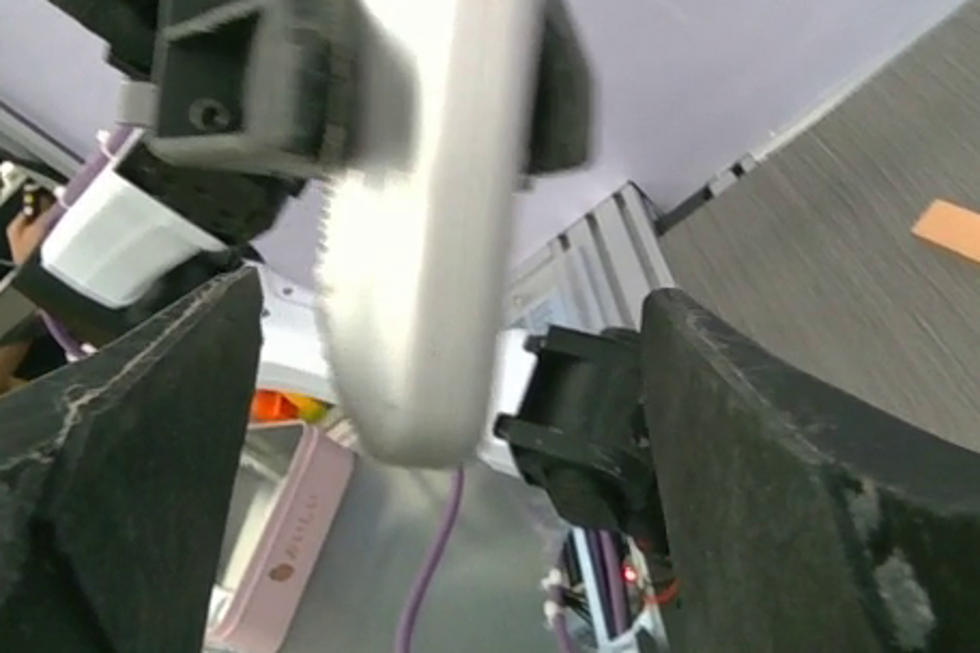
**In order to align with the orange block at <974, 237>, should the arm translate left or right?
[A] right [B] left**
A

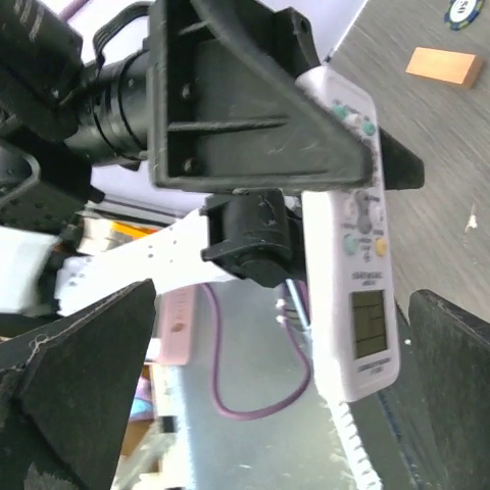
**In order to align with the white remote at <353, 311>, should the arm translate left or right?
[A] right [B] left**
A

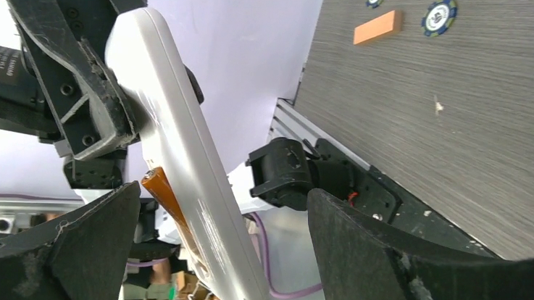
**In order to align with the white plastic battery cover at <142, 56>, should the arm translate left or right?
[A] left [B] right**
A

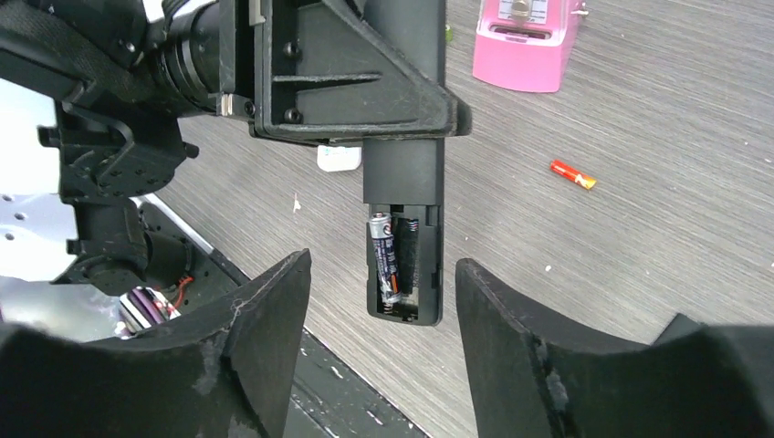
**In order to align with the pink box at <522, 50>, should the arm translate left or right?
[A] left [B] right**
B

